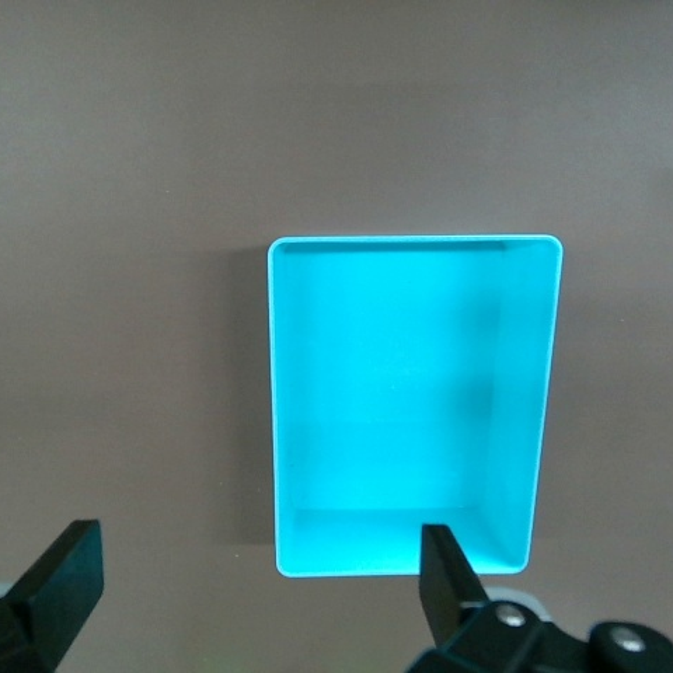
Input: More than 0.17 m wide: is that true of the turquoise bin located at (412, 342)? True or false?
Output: true
